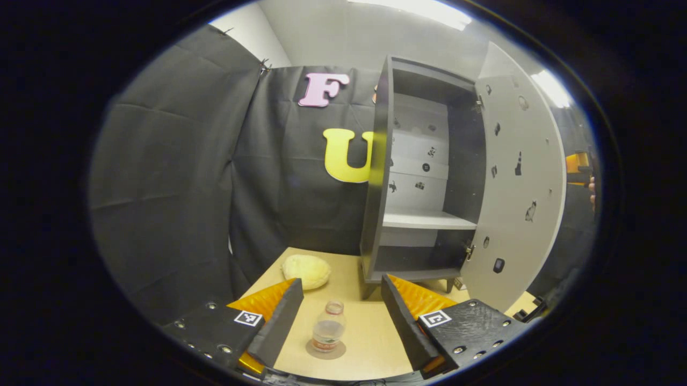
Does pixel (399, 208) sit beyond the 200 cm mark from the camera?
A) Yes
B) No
B) No
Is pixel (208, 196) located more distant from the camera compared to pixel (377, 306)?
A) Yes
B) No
A) Yes
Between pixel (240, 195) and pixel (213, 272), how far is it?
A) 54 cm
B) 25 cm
A) 54 cm
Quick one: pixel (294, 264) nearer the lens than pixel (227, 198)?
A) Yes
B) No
A) Yes
